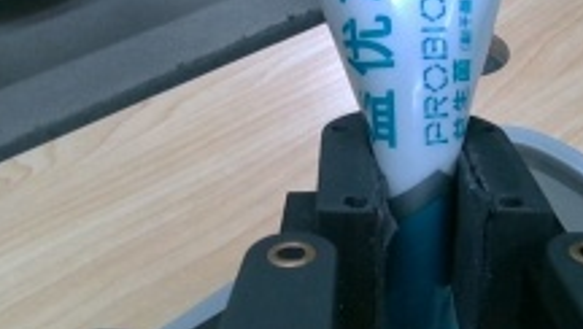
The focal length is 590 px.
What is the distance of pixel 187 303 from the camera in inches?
10.16

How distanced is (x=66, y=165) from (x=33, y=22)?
1448 millimetres

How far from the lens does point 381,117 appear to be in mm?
87

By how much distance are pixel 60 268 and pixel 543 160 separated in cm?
22.2

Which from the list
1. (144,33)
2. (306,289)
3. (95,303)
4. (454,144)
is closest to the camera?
(306,289)

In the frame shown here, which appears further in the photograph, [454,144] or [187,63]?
[187,63]

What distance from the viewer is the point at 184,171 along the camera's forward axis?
31.3cm

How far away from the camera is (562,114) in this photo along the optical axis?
304mm

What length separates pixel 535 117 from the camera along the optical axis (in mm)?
306

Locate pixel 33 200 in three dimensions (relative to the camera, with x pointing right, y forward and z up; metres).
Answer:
(-0.130, 0.312, -0.018)

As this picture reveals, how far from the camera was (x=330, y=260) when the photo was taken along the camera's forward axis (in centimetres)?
7.0

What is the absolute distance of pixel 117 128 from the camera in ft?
1.125

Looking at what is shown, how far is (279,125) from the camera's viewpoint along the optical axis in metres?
0.328

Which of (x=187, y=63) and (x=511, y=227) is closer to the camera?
(x=511, y=227)

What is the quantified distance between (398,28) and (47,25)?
168.3 centimetres

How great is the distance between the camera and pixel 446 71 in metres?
0.083

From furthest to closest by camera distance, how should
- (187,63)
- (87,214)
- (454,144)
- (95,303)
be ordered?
(187,63)
(87,214)
(95,303)
(454,144)

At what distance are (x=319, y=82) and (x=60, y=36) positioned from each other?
1.364 m

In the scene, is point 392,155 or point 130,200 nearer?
point 392,155

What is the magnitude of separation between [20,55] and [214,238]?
140.9cm

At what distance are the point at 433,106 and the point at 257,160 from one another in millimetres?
230

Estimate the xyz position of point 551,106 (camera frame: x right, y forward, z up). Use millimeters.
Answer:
(144, 310, 32)

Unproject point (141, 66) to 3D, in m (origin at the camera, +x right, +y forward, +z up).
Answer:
(-0.351, 1.408, 0.235)
